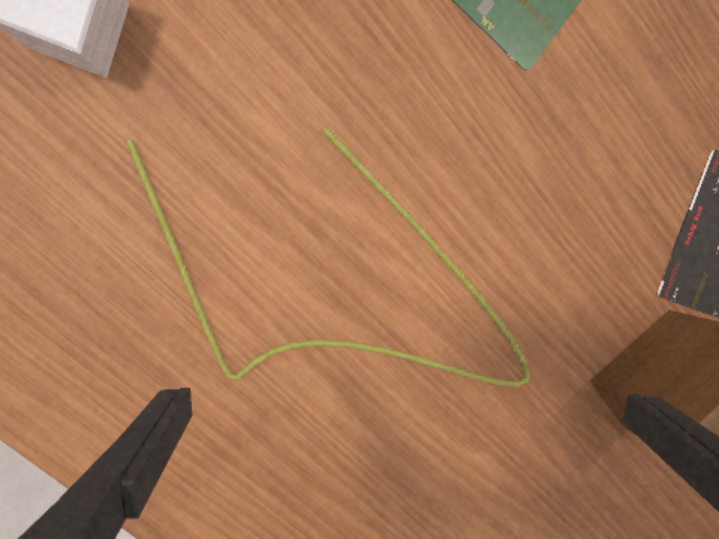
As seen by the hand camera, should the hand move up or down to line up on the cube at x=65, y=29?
Up.

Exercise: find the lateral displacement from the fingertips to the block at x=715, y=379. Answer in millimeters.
Right 157 mm.

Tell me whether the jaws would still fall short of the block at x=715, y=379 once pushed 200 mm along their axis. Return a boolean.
False

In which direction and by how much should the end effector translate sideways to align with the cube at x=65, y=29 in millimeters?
Left 112 mm.

